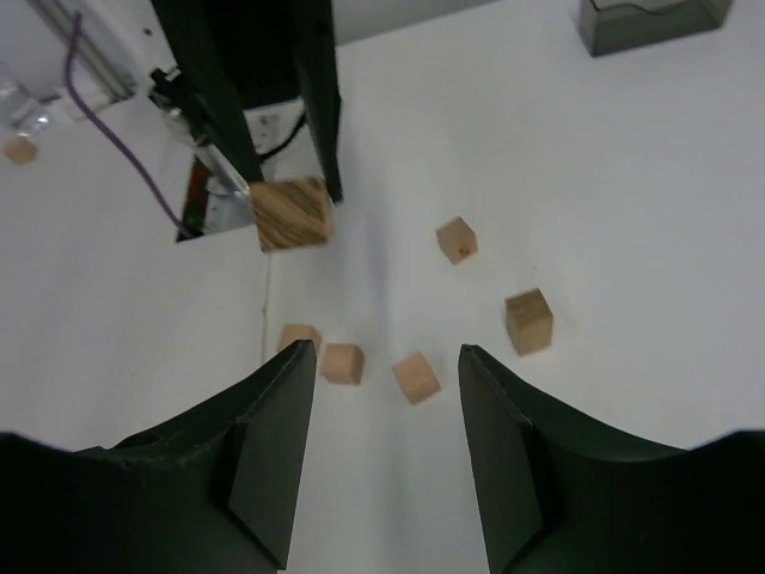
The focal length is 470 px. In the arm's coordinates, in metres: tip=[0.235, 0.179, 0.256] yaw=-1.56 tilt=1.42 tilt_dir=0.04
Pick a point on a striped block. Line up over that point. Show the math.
Striped block: pixel (291, 214)
Going straight down, the gripper lands at: (460, 495)
Offset right in the image: about -0.041 m
Offset up in the image: about 0.075 m
Image right, in the arm's axes = (cos(yaw), sin(yaw)) = (cos(-1.56), sin(-1.56)) = (0.011, -1.000)
Image up, in the arm's axes = (-sin(yaw), cos(yaw)) = (1.000, 0.011)
Move = offset right * image right + offset up * image up = -0.041 * (0.011, -1.000) + 0.075 * (1.000, 0.011) = (0.075, 0.042) m
New position = tip + move = (0.235, 0.179) + (0.075, 0.042) = (0.310, 0.221) m
Length of the move = sqrt(0.075^2 + 0.042^2) = 0.086 m
Lined up to begin with (within 0.02 m)? 0.086 >= 0.02, so no
